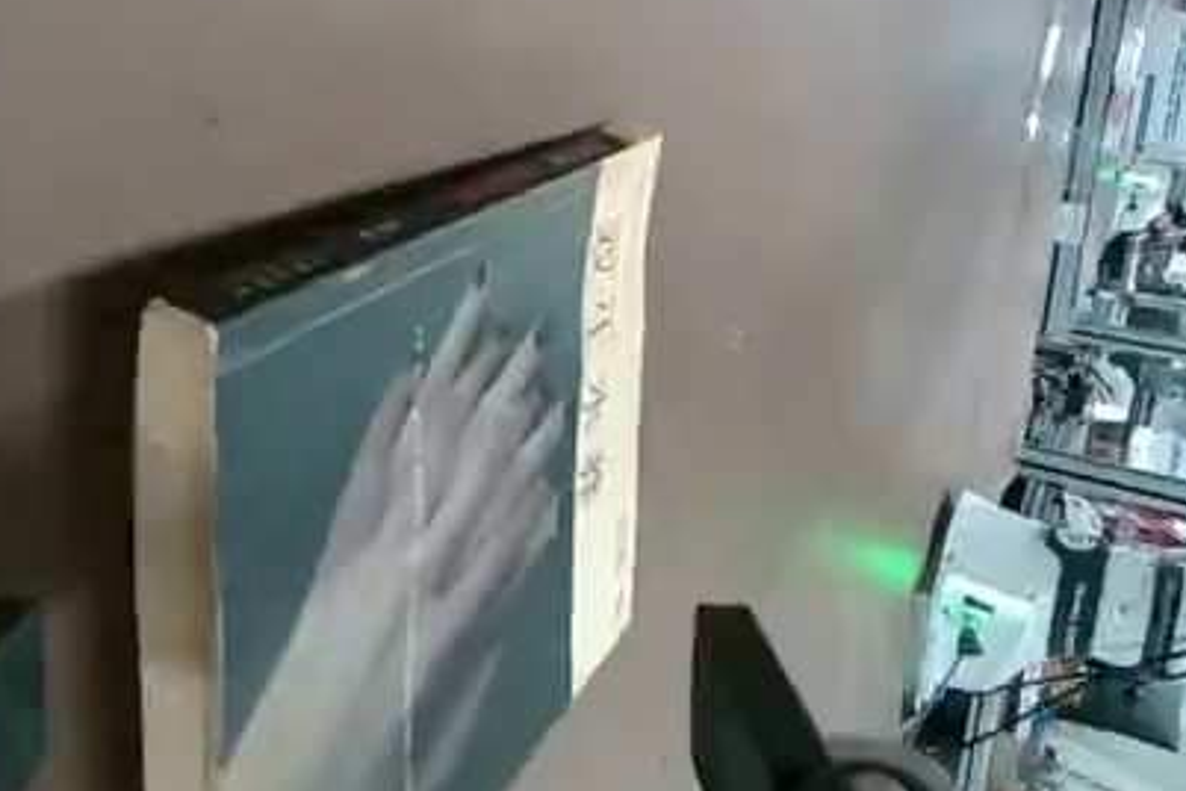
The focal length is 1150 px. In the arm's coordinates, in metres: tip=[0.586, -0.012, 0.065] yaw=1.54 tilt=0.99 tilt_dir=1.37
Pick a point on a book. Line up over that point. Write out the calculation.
Book: pixel (387, 532)
Where the gripper would land: (224, 562)
Error right in the picture ≈ 0.050 m
Error up in the picture ≈ -0.019 m, after correcting for the viewing angle (in raw pixels, the point is above the landing spot)
Picture right, in the arm's axes = (cos(yaw), sin(yaw)) = (cos(1.54), sin(1.54)) = (0.031, 1.000)
Picture up, in the arm's axes = (-sin(yaw), cos(yaw)) = (-1.000, 0.031)
Move = error right * picture right + error up * picture up = 0.050 * (0.031, 1.000) + (-0.019) * (-1.000, 0.031) = (0.021, 0.049) m
Target = tip + move = (0.586, -0.012) + (0.021, 0.049) = (0.607, 0.037) m
Distance to move = sqrt(0.021^2 + 0.049^2) = 0.053 m
Lined up to begin with (within 0.02 m)? 0.053 >= 0.02, so no
